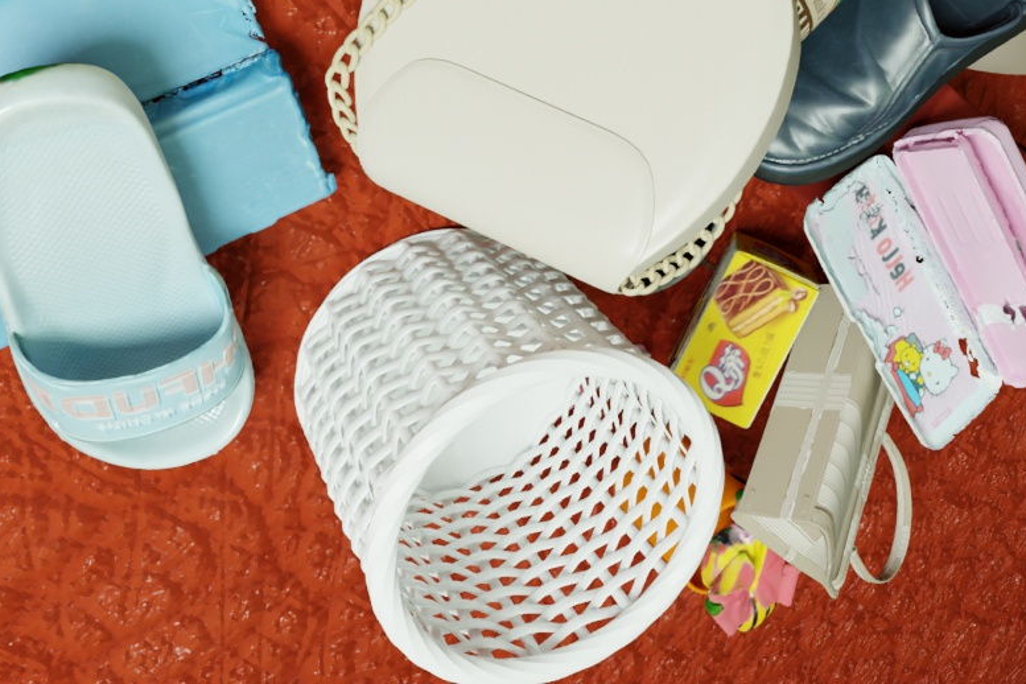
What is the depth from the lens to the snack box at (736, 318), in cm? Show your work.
Opposite edges: (789, 255), (711, 413)
True span across the view ≈ 11.7 cm
Span in pixels = √((789 − 711)² + (413 − 255)²) = 176 px
Focal length ≈ 1210 px
Distance from the camera = focal length × true span ÷ span in pixels = 1210 × 11.7 ÷ 176 = 80.4 cm
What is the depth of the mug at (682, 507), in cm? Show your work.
Opposite edges: (619, 503), (708, 592)
True span across the view ≈ 8.8 cm
Span in pixels = √((708 − 619)² + (592 − 503)²) = 126 px
Distance from the camera = focal length × true span ÷ span in pixels = 1210 × 8.8 ÷ 126 = 84.5 cm
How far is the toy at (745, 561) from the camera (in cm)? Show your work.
Opposite edges: (724, 502), (793, 600)
True span across the view ≈ 7.9 cm
Span in pixels = √((793 − 724)² + (600 − 502)²) = 120 px
Distance from the camera = focal length × true span ÷ span in pixels = 1210 × 7.9 ÷ 120 = 79.7 cm
